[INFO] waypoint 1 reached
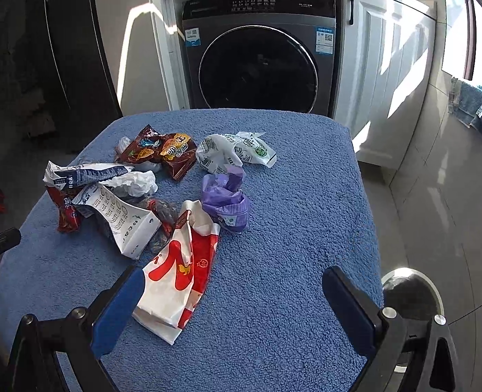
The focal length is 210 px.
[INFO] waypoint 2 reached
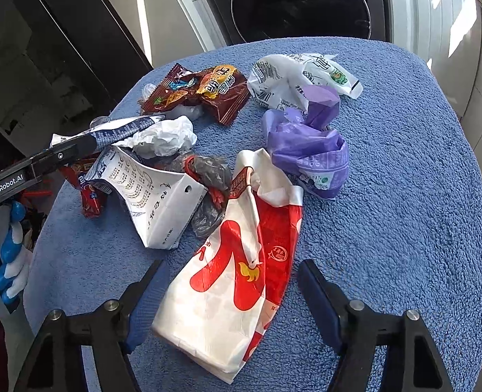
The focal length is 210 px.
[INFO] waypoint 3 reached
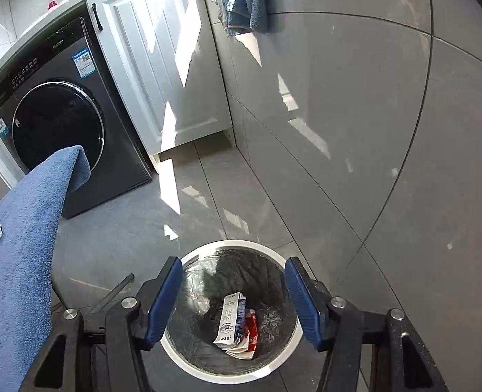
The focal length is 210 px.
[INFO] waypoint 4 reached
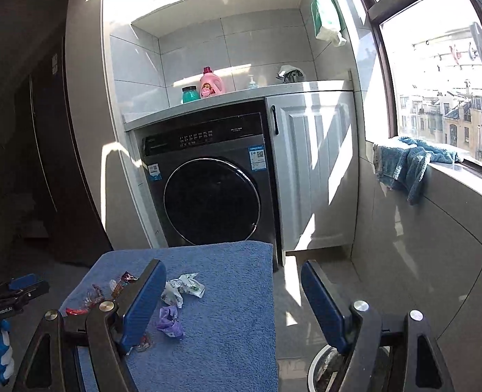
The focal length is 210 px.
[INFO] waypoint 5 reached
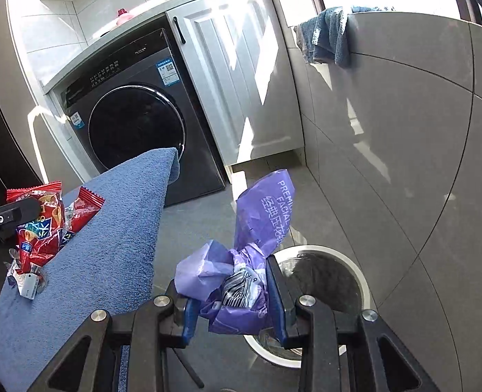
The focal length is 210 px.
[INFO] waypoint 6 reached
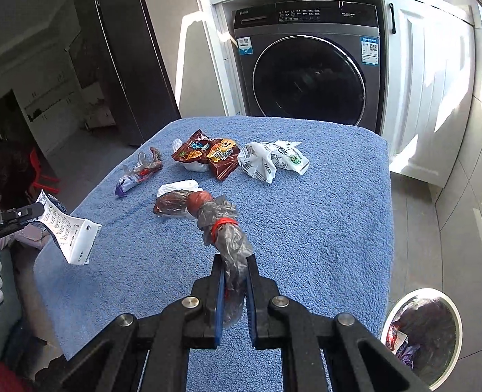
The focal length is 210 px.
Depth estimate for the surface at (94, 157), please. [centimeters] It's about 194.2 centimeters away.
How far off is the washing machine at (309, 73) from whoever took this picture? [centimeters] About 69.4 centimeters from the camera.
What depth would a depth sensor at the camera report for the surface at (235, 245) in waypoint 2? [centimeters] The camera is 11.7 centimeters from the surface at (235, 245) in waypoint 2.
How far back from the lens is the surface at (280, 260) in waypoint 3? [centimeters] I'd estimate 34.1 centimeters.
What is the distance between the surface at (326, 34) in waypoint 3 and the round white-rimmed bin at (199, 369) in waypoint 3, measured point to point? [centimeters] Approximately 48.8 centimeters.
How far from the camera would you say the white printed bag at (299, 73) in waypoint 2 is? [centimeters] Maybe 15.1 centimeters.
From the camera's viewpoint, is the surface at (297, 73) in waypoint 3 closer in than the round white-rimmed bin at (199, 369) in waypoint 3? no
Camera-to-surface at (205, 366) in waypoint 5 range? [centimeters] Somewhere near 47.9 centimeters.
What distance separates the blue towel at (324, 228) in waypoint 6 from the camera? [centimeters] I'd say 24.8 centimeters.
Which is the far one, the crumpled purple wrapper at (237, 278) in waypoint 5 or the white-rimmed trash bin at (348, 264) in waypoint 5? The white-rimmed trash bin lies farther out.
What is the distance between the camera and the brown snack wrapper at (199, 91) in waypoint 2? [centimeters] The brown snack wrapper at (199, 91) in waypoint 2 sits about 19.4 centimeters away.
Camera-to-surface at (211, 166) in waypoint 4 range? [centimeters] Somewhere near 92.9 centimeters.
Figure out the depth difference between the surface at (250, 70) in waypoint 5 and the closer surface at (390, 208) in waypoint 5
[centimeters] 38.6 centimeters more distance.
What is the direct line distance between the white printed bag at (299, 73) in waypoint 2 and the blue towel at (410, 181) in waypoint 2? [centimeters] The distance is about 12.1 centimeters.
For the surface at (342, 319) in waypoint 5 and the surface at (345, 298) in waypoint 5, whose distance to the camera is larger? The surface at (345, 298) in waypoint 5.
